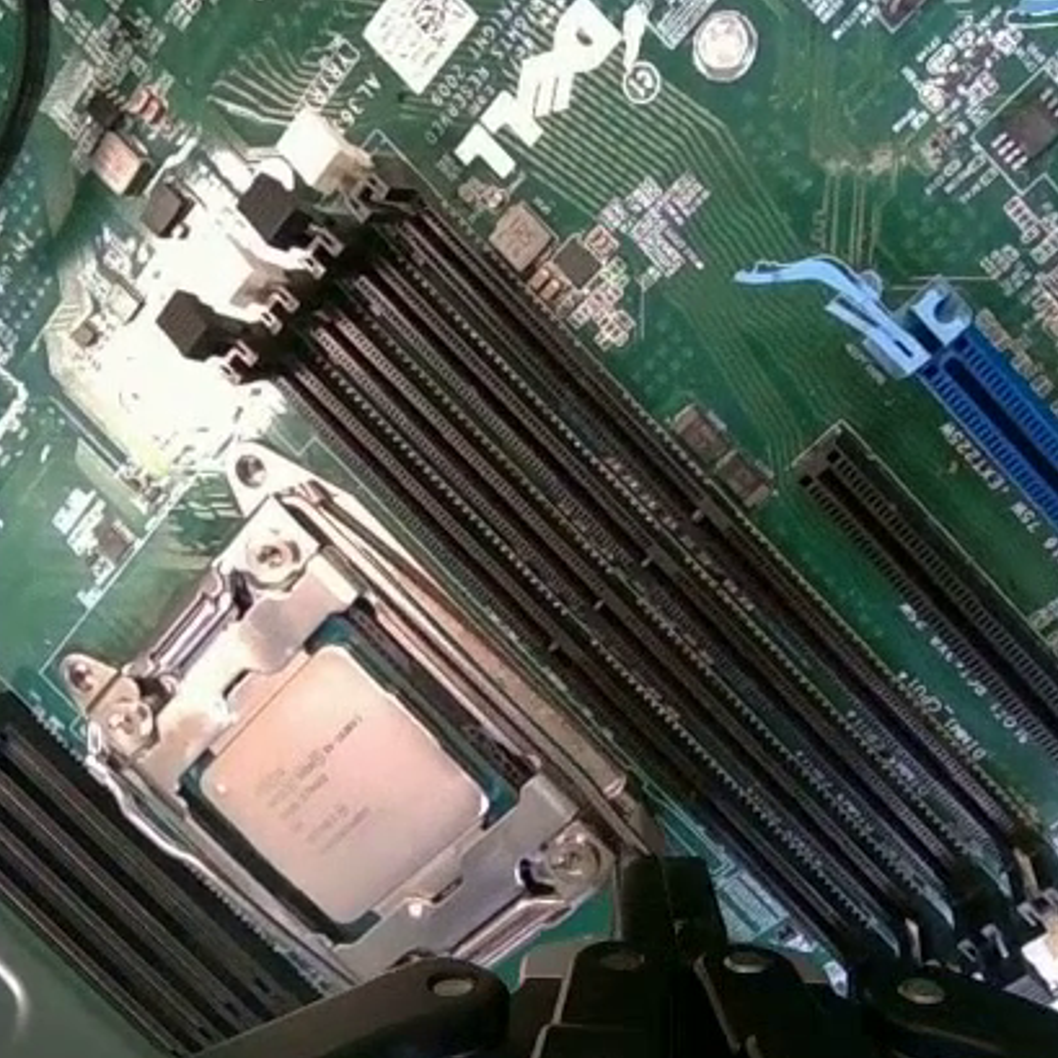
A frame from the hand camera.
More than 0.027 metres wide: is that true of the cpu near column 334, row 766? Yes
